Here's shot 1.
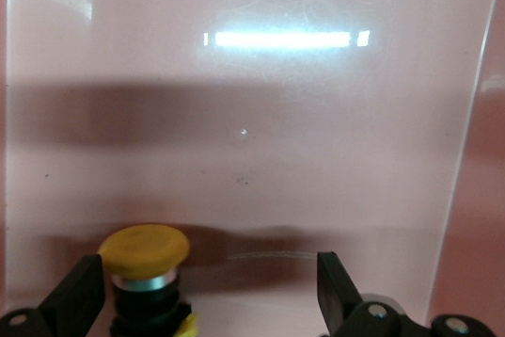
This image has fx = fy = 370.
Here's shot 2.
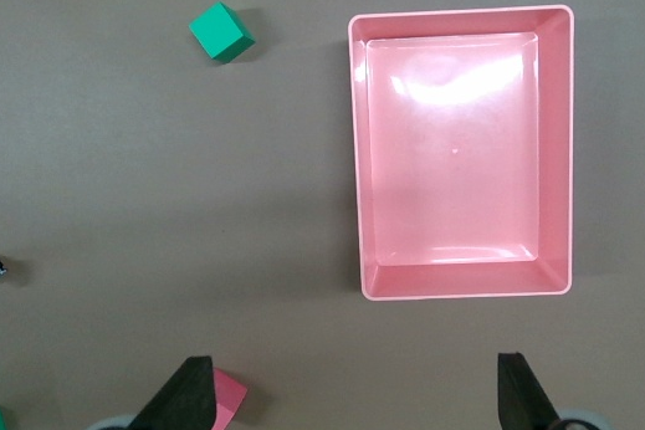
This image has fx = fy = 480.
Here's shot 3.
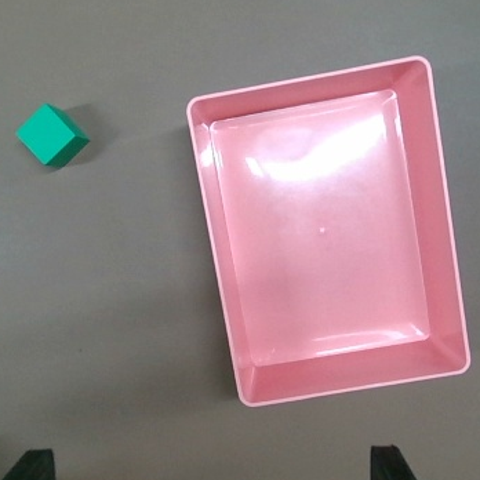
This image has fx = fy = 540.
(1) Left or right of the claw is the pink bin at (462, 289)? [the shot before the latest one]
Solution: right
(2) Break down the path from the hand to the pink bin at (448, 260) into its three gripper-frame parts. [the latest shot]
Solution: 8.5 in to the right, then 0.6 in up, then 14.9 in forward
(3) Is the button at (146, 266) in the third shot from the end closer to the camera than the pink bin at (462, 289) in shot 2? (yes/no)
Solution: yes
